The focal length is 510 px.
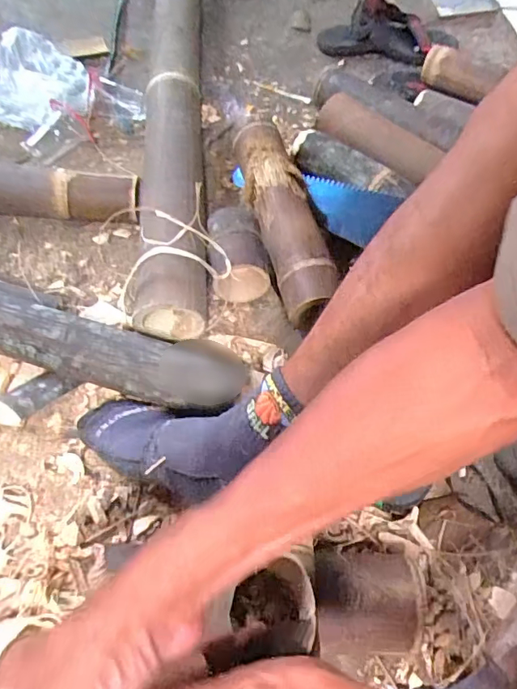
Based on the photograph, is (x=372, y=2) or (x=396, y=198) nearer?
(x=396, y=198)

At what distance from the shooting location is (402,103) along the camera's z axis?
2.524 feet

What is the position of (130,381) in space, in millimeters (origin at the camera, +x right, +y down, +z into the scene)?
(-128, 37, 521)

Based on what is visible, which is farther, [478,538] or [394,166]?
[394,166]

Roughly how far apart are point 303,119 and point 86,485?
671 mm

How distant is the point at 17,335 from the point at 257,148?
38.0 cm

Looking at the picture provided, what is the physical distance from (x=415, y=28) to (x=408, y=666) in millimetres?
1052

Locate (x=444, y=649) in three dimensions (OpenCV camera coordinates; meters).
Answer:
(0.169, 0.277, 0.456)

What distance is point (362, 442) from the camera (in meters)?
0.270

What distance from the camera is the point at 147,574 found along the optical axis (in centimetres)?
26.6

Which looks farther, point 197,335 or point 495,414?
point 197,335

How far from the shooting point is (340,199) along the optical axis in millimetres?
690

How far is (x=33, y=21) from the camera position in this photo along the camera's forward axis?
3.230ft

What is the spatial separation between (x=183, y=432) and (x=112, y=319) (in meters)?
0.224

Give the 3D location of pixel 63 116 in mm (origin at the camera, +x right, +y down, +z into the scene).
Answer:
(-283, -333, 752)

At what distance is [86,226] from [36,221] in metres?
0.067

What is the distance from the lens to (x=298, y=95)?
0.898m

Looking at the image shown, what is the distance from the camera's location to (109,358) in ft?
1.696

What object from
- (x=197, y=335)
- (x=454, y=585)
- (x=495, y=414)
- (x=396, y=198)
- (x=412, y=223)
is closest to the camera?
(x=495, y=414)

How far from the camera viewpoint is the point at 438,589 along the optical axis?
0.488m

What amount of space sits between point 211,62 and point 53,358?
0.664 meters

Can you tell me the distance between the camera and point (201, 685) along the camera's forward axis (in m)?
0.270

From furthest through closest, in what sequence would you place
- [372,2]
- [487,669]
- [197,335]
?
[372,2]
[197,335]
[487,669]
